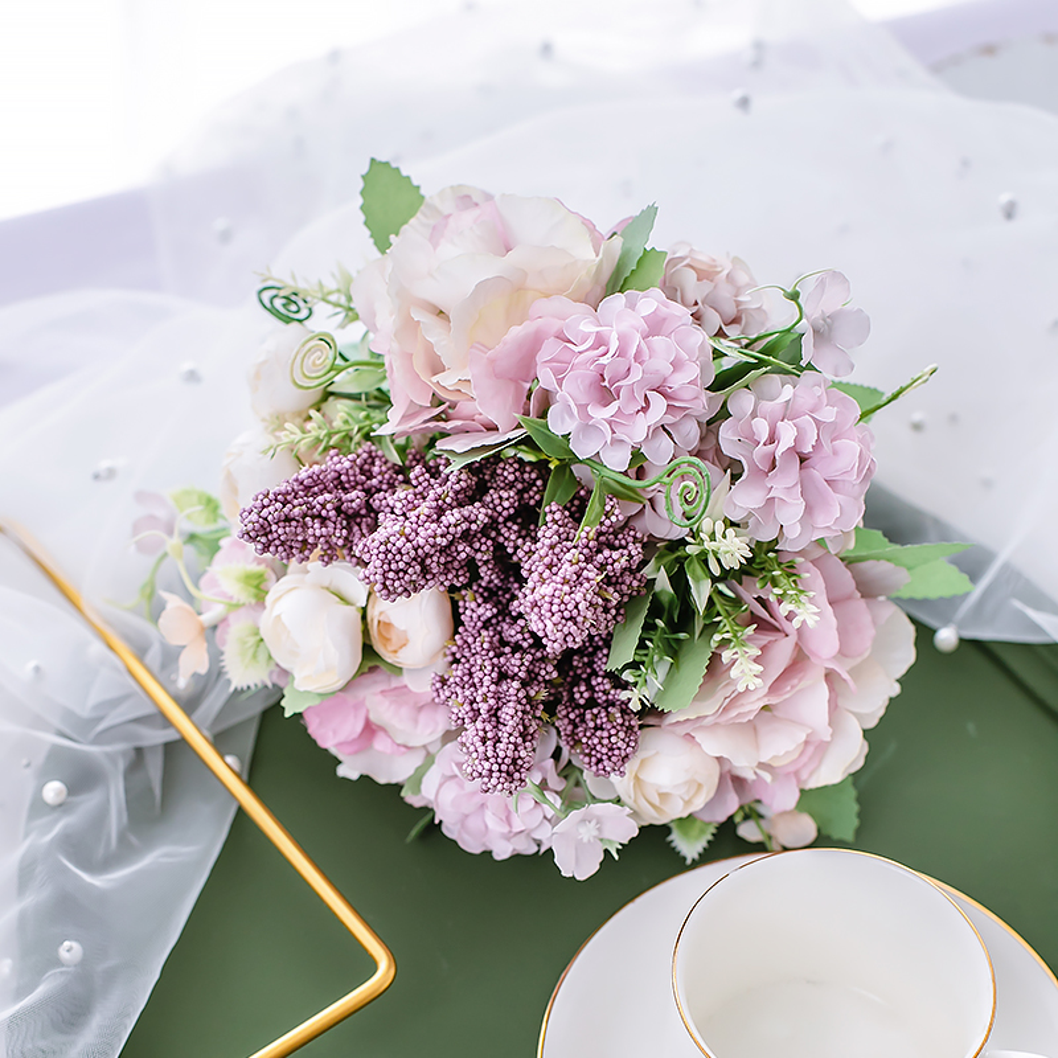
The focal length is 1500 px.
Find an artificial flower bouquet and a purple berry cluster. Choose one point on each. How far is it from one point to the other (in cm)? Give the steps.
Artificial flower bouquet: pixel (560, 532), depth: about 42.0 cm
Purple berry cluster: pixel (492, 591), depth: about 44.2 cm
Gap in the image plane: about 2.6 cm
Depth gap = 44.2 - 42.0 = 2.2 cm
Straight-line distance = sqrt(gap in the image plane^2 + depth gap^2) = sqrt(2.6^2 + 2.2^2) = 3.4 cm
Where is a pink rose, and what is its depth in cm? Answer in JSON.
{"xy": [471, 287], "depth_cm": 42.6}
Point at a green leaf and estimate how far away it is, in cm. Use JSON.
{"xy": [897, 550], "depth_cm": 47.4}
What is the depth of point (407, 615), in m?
0.45
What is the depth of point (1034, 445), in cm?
57.6
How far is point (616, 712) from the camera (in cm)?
44.0
